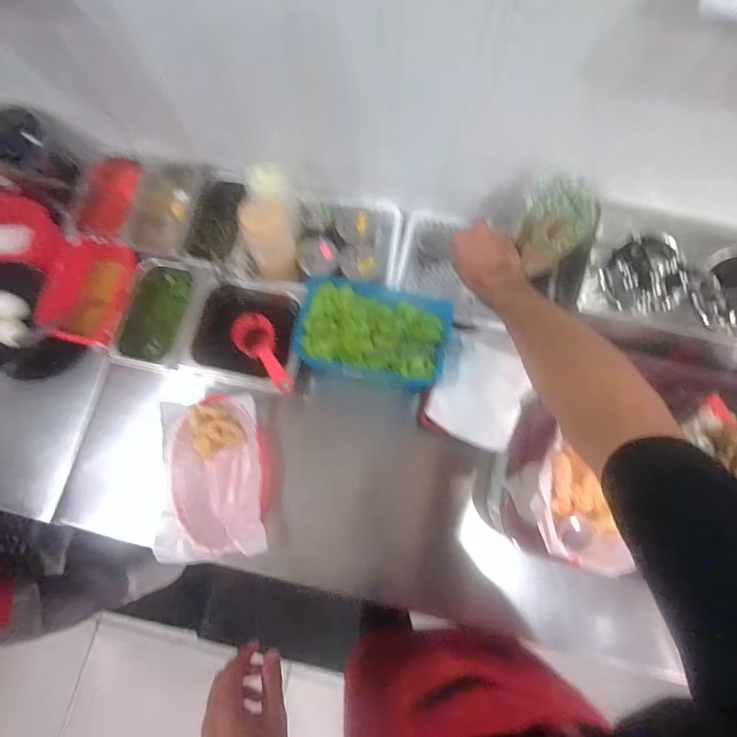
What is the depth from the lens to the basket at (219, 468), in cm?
63.8
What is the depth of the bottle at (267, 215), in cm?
62.7
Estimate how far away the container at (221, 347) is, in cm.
68.2
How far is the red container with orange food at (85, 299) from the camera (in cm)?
67.0
